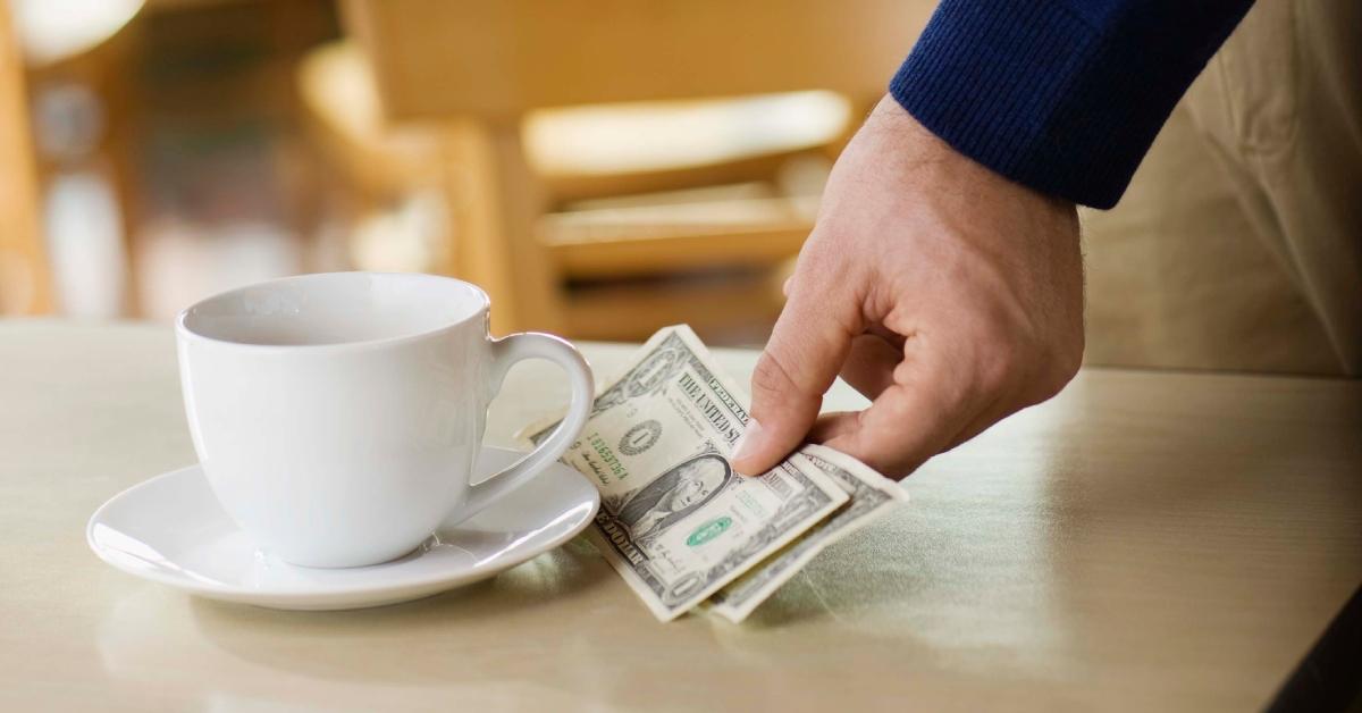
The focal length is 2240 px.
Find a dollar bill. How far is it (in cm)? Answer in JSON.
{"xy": [686, 479], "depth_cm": 68.1}
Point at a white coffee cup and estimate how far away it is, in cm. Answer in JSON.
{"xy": [355, 408], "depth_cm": 60.5}
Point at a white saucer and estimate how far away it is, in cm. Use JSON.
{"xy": [245, 575], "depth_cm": 63.1}
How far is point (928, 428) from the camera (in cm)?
64.6
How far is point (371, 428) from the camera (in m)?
0.609
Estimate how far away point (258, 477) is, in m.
0.616
